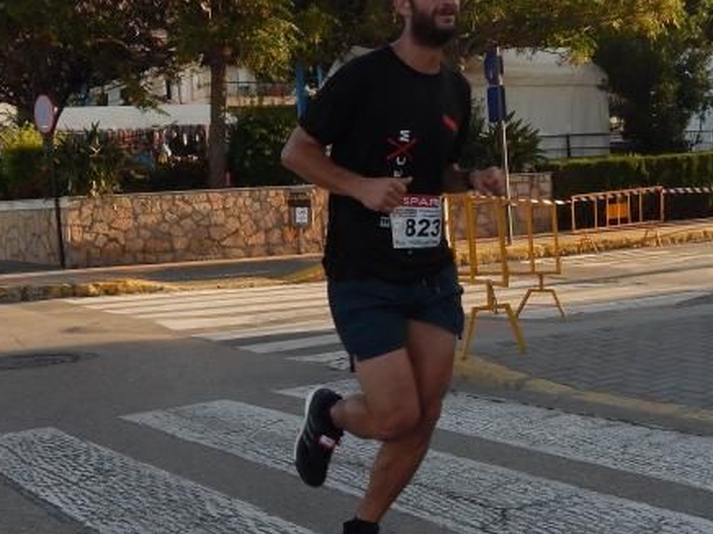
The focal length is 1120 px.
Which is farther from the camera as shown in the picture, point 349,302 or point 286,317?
point 286,317

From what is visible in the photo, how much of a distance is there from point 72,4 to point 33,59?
511cm

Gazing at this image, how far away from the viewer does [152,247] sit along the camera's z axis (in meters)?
19.9

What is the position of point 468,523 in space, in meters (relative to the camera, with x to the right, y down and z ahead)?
(0.44, 1.00, 4.33)

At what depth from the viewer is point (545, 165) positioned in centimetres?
2537

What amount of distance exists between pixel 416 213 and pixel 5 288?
41.9 feet

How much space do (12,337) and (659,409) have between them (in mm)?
6818

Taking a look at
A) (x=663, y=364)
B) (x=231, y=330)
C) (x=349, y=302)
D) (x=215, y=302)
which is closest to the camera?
(x=349, y=302)

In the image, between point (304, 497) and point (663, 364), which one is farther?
point (663, 364)

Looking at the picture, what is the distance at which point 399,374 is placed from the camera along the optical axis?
360 centimetres

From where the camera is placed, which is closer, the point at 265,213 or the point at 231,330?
the point at 231,330

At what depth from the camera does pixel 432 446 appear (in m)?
5.66

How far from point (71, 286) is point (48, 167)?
503cm

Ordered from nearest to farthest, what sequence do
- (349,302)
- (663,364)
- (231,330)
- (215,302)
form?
(349,302) < (663,364) < (231,330) < (215,302)

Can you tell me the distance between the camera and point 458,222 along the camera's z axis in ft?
70.4

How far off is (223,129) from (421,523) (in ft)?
58.6

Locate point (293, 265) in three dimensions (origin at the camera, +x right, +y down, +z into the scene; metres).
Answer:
(-1.06, -0.02, 18.68)

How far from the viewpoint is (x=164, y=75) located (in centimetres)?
2395

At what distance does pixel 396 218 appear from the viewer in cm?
364

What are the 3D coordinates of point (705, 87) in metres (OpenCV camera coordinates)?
(9.93, -5.10, 32.37)

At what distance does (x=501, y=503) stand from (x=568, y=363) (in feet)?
10.8

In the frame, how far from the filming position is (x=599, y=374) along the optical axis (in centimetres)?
731

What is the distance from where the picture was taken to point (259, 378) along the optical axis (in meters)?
8.01
